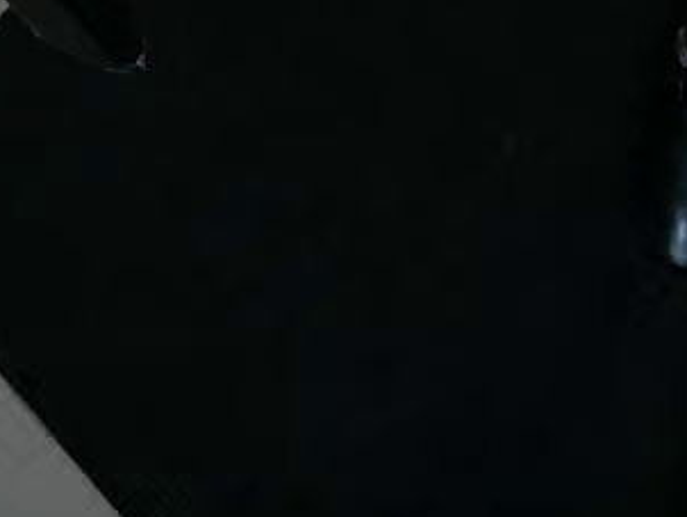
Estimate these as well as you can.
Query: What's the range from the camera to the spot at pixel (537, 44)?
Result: 534mm
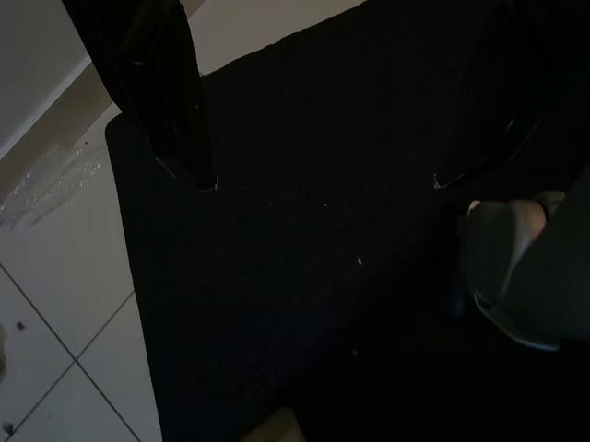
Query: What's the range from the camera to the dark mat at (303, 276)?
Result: 519mm
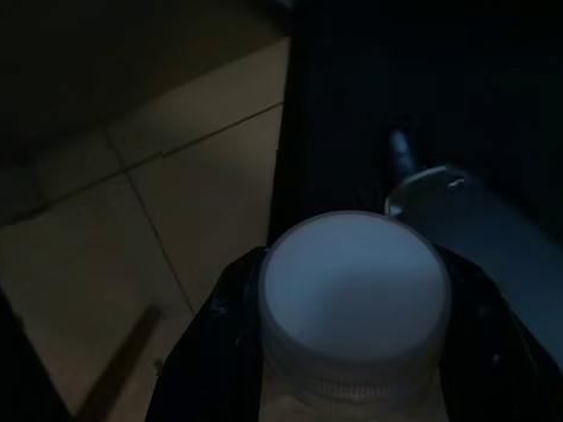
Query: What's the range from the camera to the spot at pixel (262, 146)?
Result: 678mm
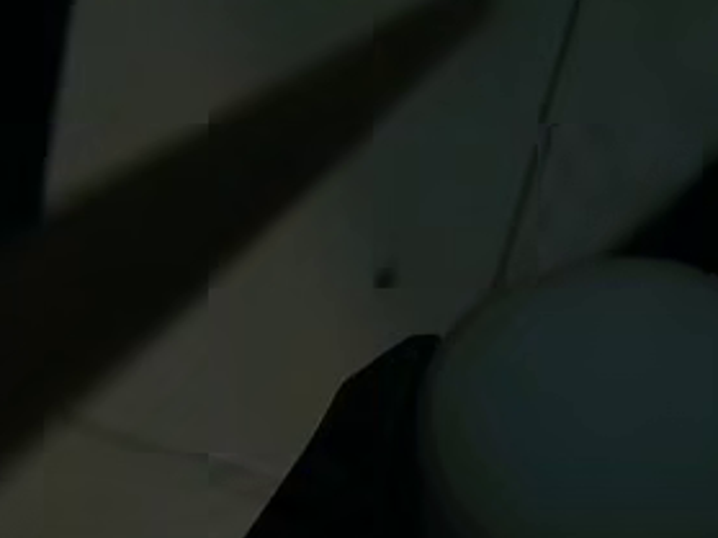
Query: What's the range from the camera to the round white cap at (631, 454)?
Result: 77mm
